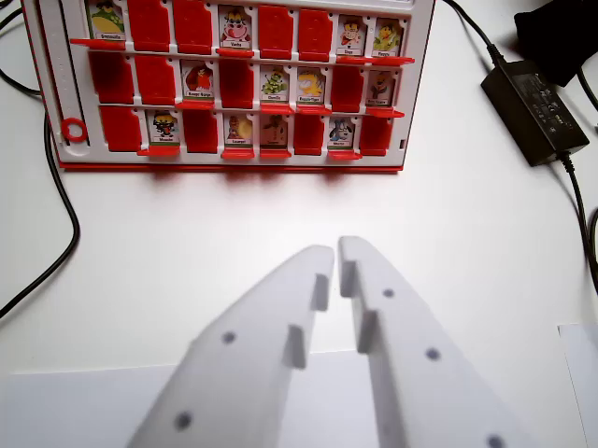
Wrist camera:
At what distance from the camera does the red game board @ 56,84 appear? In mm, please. 248 mm
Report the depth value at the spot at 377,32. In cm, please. 26.5 cm
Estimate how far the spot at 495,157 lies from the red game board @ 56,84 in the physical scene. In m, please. 0.409 m
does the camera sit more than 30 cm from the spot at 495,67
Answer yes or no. Yes
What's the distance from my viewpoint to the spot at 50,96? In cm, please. 25.1 cm
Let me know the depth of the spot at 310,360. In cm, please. 24.5 cm
